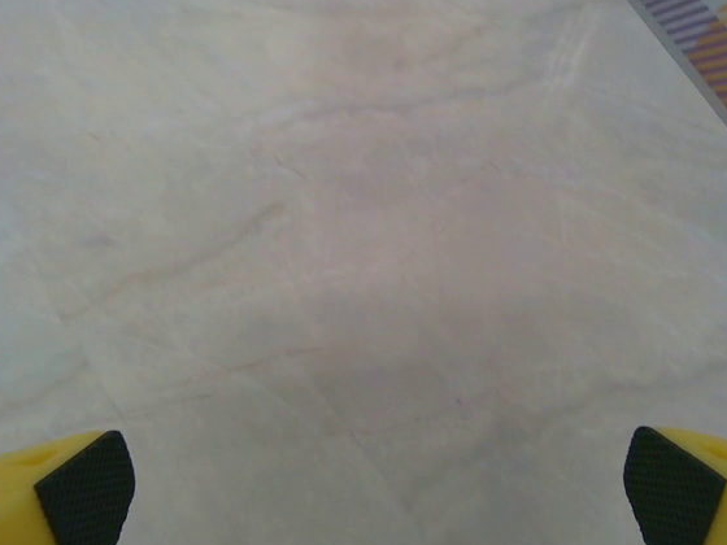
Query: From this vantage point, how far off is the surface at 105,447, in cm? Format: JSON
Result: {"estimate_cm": 8.7}
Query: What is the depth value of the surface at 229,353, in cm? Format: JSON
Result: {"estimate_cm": 18.4}
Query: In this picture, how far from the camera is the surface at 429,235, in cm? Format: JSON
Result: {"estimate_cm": 21.7}
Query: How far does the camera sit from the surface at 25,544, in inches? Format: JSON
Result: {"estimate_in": 2.7}
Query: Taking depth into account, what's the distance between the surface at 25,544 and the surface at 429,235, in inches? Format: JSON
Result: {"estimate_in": 6.8}
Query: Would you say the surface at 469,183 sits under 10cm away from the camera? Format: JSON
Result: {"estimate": false}
